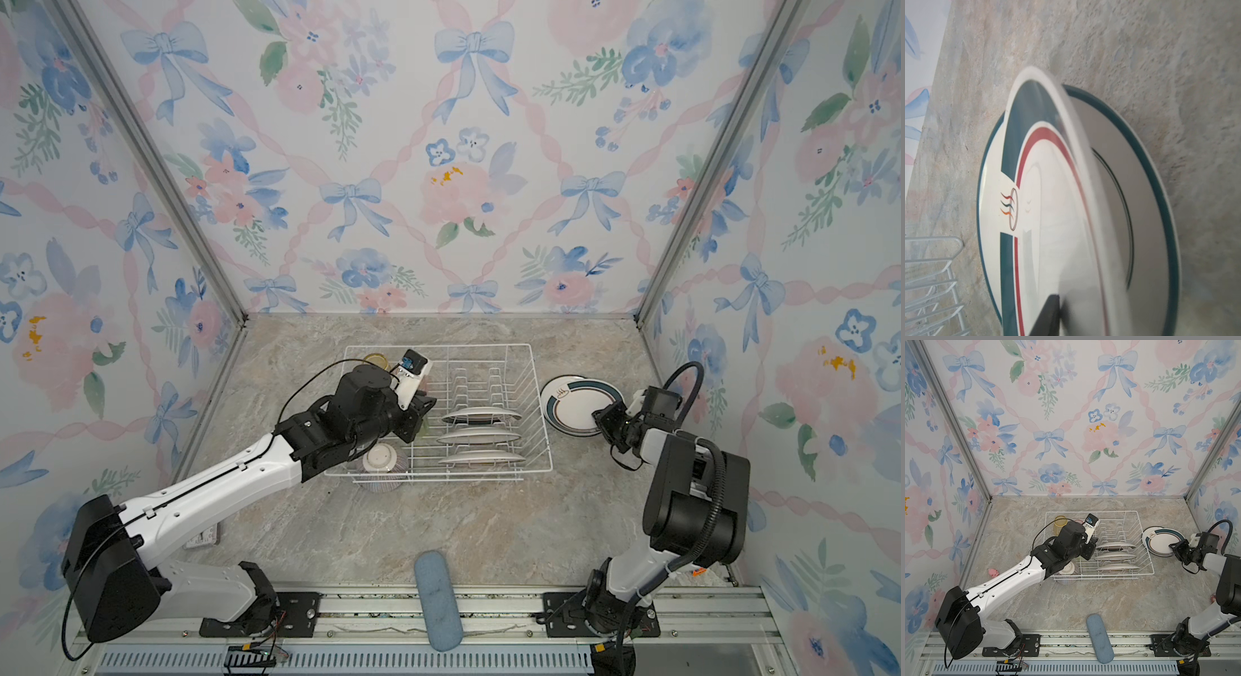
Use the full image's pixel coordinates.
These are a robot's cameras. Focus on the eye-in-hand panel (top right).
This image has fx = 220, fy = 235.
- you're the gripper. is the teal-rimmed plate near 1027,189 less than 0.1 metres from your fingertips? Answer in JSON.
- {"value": true}
